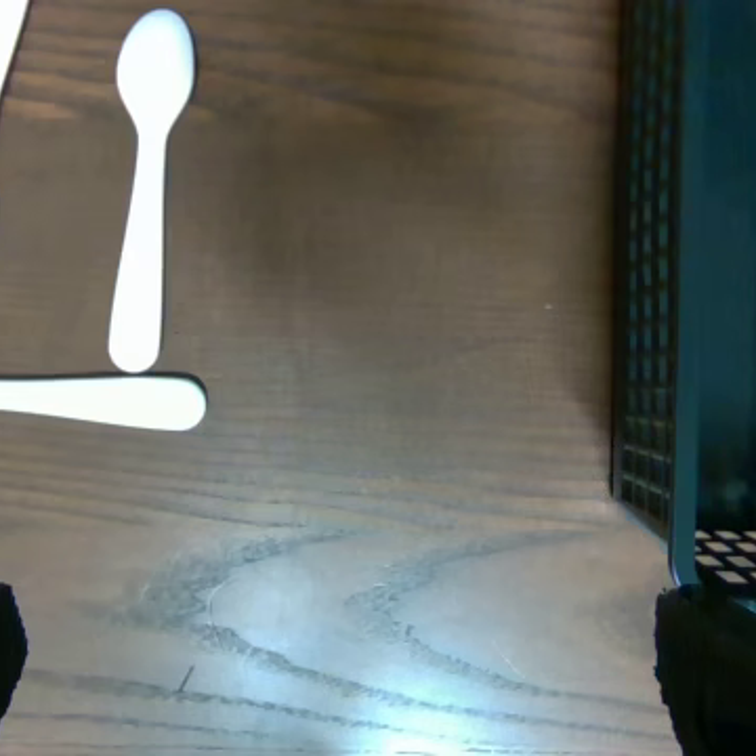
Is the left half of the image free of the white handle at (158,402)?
no
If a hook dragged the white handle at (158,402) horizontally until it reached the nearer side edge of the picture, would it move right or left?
left
